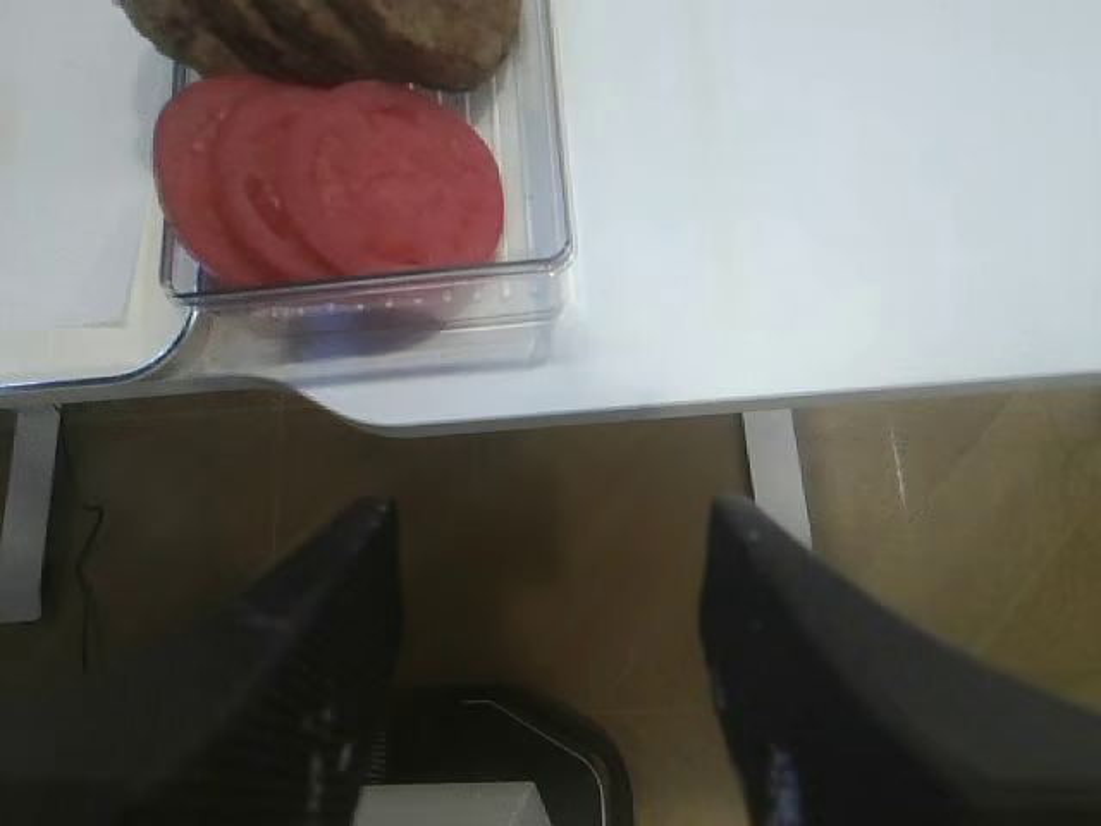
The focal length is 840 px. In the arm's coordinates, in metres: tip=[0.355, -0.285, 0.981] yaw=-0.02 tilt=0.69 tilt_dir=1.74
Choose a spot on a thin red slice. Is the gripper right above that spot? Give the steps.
Thin red slice: pixel (391, 181)
Spot straight below the gripper: (661, 634)
Error right in the picture ≈ -0.075 m
Error up in the picture ≈ 0.141 m
Picture right, in the arm's axes = (cos(yaw), sin(yaw)) = (cos(-0.02), sin(-0.02)) = (1.000, -0.020)
Picture up, in the arm's axes = (-sin(yaw), cos(yaw)) = (0.020, 1.000)
Move = error right × picture right + error up × picture up = -0.075 × (1.000, -0.020) + 0.141 × (0.020, 1.000) = (-0.072, 0.142) m
Target = tip + move = (0.355, -0.285) + (-0.072, 0.142) = (0.283, -0.143) m
Length of the move = √((-0.072)² + 0.142²) = 0.159 m
Lined up (within 0.02 m)? 0.159 ≥ 0.02, so no
